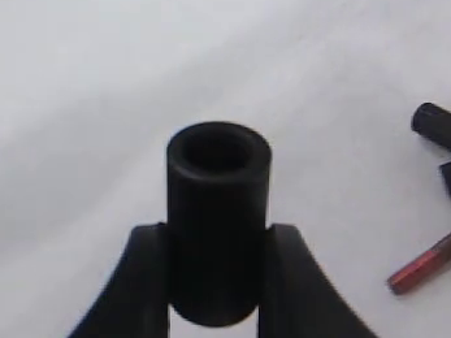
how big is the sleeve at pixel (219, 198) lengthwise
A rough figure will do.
4 cm.
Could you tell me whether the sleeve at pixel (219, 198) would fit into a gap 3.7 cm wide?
Yes.
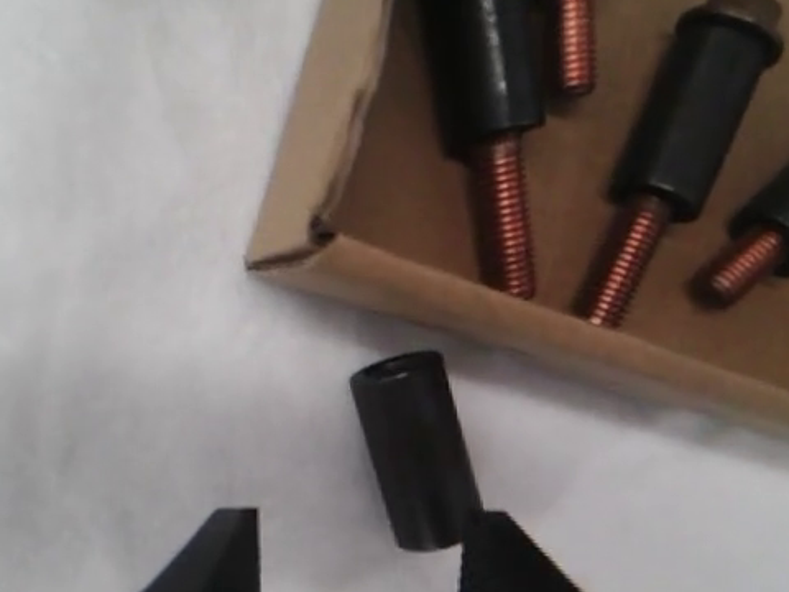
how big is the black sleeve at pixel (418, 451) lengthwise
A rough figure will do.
4 cm.
